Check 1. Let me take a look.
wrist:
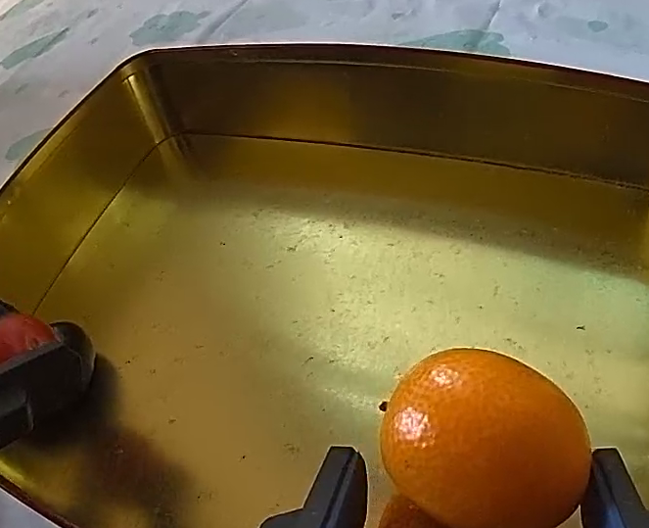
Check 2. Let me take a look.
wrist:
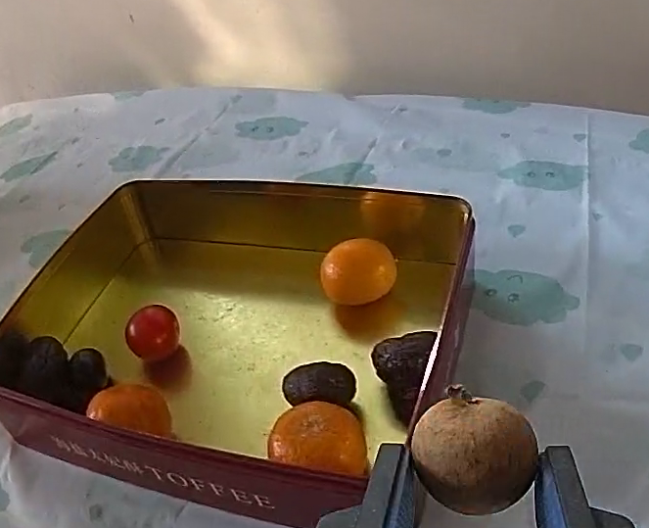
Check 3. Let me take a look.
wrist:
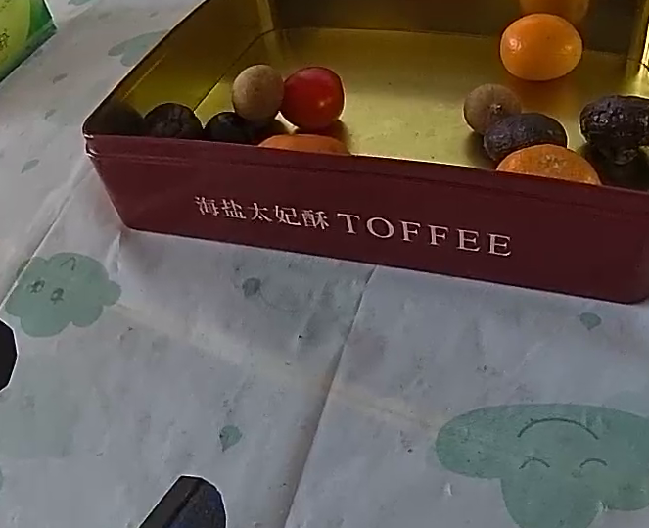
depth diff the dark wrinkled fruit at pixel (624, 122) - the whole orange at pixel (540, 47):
-4.8 centimeters
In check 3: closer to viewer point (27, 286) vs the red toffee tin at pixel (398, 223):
the red toffee tin at pixel (398, 223)
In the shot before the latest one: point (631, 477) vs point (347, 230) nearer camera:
point (631, 477)
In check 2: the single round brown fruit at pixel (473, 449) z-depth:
10.4 centimeters
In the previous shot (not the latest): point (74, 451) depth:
26.4 centimeters
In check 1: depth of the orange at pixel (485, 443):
9.6 centimeters
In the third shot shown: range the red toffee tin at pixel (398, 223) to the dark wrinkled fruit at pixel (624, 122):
10.7 centimeters
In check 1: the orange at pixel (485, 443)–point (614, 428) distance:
7.5 centimeters
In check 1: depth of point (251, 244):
22.5 centimeters
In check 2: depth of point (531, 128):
46.6 centimeters
